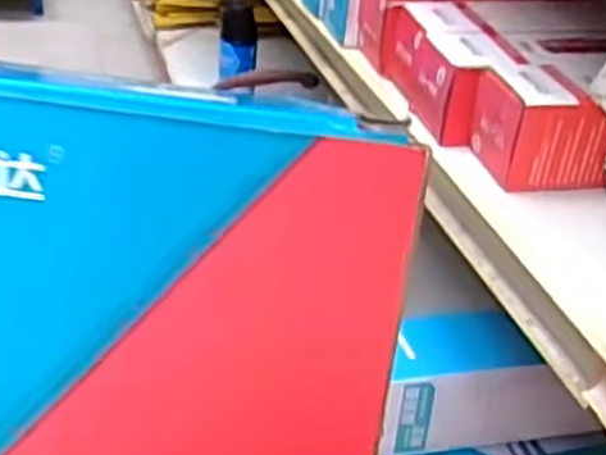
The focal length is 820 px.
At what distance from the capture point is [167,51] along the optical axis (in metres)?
2.04

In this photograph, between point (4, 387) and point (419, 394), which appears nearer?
point (4, 387)

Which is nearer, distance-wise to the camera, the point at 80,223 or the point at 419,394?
the point at 80,223

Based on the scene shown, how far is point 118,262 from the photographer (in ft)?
0.48

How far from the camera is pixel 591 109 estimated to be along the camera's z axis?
70.6 centimetres

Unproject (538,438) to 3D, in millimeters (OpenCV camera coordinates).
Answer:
(246, 221, 858)

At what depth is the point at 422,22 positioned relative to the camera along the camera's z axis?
85.9 centimetres

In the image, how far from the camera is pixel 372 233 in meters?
0.16

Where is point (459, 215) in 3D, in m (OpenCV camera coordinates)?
(0.134, -0.010, 0.710)

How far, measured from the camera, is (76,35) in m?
2.40

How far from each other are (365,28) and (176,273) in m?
0.84

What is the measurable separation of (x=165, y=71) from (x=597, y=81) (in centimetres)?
142.2

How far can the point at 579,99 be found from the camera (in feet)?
2.32

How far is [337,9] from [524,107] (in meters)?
0.40

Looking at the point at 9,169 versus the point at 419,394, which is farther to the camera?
the point at 419,394

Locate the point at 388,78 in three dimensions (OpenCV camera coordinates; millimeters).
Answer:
(95, -165, 922)

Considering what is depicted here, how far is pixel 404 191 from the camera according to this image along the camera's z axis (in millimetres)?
160

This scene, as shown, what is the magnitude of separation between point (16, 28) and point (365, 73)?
1771 millimetres

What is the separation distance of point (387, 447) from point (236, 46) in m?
0.78

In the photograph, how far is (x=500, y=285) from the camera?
2.120 ft

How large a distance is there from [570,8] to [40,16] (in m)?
1.95
